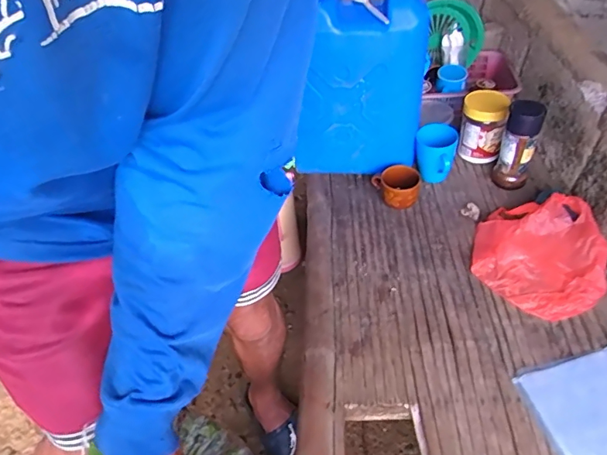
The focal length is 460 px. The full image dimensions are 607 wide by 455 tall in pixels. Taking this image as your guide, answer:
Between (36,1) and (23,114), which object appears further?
(23,114)

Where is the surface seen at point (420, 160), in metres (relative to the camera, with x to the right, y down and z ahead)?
(0.255, -0.146, 0.990)

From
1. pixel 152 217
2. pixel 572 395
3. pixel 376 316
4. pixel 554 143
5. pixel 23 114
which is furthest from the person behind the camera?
pixel 554 143

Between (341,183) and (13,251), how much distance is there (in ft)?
2.360

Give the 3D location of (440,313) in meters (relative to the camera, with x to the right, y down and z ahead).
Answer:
(0.242, 0.151, 0.803)

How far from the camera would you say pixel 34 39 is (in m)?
0.181

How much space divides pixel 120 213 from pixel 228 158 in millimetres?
97

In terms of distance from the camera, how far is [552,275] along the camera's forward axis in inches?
31.80

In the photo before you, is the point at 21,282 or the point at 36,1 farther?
the point at 21,282

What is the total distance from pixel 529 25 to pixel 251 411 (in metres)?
1.150

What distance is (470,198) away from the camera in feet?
3.252

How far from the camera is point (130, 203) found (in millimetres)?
337

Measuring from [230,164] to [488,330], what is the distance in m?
0.630

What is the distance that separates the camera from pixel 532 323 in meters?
0.771

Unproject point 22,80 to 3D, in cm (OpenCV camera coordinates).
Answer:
(-11.4, -6.0, 19.0)

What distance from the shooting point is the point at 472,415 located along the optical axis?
0.680m

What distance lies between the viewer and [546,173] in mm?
1043

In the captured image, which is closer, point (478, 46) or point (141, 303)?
point (141, 303)

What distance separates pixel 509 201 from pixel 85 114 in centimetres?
90.7

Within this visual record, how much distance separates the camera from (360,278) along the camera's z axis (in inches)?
34.16

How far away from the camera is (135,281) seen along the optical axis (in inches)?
13.61

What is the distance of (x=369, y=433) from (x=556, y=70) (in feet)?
2.949

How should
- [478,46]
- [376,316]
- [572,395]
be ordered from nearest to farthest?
[572,395], [376,316], [478,46]
